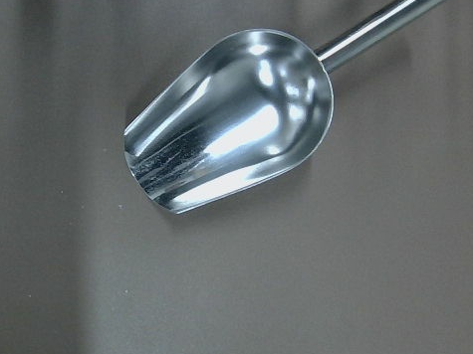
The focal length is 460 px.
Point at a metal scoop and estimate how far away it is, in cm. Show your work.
Position in the image: (248, 110)
Edges: (246, 31), (329, 123)
Size in the image = sqrt((329 - 246)^2 + (123 - 31)^2) = 124 px
Actual size: about 8.1 cm
Distance = focal length * actual size / size in the image = 460 * 8.1 / 124 = 30.0 cm
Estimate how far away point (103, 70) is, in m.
0.333
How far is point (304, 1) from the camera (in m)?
0.338
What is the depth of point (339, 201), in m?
0.342
